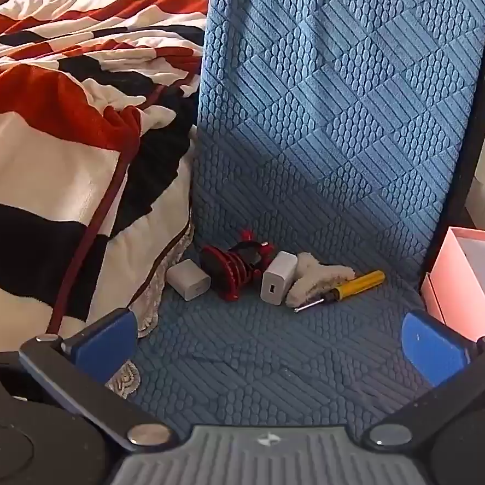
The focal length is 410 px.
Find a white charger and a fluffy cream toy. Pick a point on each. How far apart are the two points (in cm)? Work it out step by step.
White charger: at (279, 278), depth ≈ 52.3 cm
Fluffy cream toy: at (315, 278), depth ≈ 54.9 cm
Gap across the image ≈ 5.0 cm
Depth gap = 54.9 − 52.3 = 2.6 cm
Total distance = √(gap across the image² + depth gap²) = √(5.0² + 2.6²) = 5.6 cm
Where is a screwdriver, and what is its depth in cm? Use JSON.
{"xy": [370, 280], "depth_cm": 58.7}
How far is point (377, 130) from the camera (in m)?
0.522
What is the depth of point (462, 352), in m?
0.098
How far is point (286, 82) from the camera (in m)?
0.508
